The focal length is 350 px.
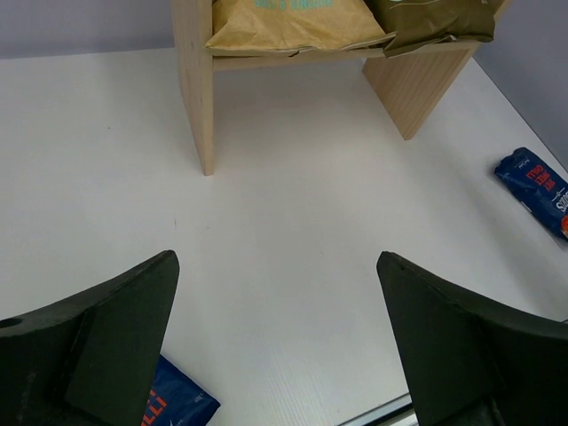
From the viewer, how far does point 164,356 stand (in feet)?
1.375

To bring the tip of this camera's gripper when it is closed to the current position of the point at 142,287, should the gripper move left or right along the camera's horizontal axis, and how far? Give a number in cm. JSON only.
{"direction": "left", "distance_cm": 4.4}

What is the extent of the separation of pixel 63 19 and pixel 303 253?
569 mm

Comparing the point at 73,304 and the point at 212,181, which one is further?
the point at 212,181

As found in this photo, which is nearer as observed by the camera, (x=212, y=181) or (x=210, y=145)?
(x=210, y=145)

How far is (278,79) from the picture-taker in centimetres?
68.8

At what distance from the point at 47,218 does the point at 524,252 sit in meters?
0.751

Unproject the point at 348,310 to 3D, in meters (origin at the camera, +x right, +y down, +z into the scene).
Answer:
(0.089, 0.132, 0.487)

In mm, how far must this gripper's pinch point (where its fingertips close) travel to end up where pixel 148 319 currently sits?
57

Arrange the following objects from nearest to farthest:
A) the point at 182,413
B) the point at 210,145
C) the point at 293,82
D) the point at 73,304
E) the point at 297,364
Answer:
the point at 73,304 → the point at 182,413 → the point at 297,364 → the point at 210,145 → the point at 293,82

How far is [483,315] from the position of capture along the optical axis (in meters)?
0.080

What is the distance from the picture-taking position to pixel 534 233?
611 millimetres

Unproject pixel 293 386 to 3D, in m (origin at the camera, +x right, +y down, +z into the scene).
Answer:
(0.010, 0.212, 0.428)

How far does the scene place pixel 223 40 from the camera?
1.096 feet

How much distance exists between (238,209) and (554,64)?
2.490ft

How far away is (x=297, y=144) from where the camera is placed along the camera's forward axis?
616 mm

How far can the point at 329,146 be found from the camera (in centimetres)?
62.6

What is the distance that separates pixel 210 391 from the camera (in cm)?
41.0

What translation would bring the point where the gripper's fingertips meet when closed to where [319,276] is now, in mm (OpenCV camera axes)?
(52, 68, 354)

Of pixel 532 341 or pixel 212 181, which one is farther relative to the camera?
pixel 212 181

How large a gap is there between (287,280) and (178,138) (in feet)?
0.979

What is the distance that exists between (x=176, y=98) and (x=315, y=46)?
34.1cm

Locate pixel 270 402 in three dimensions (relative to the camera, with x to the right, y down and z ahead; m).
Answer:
(-0.018, 0.225, 0.415)

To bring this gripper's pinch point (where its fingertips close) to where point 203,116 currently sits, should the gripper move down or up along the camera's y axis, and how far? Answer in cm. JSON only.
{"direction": "up", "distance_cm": 14.5}

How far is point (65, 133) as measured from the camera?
0.546 metres

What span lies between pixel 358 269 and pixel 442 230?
6.93 inches

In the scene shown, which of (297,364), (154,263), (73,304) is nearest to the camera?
(73,304)
